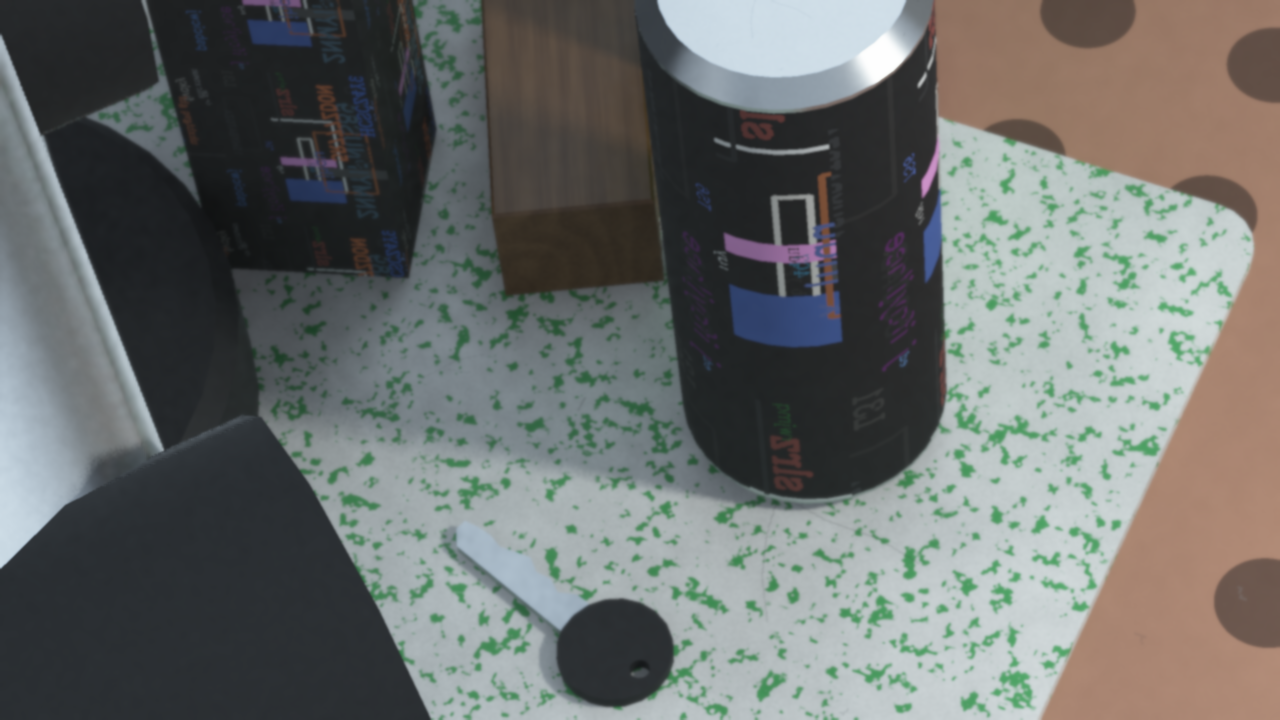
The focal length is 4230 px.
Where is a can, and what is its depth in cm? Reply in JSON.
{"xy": [801, 234], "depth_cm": 76.2}
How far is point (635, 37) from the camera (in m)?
0.875
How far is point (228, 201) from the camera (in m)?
0.863
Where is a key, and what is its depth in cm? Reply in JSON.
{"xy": [583, 628], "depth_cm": 82.4}
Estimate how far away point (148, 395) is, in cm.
82.5
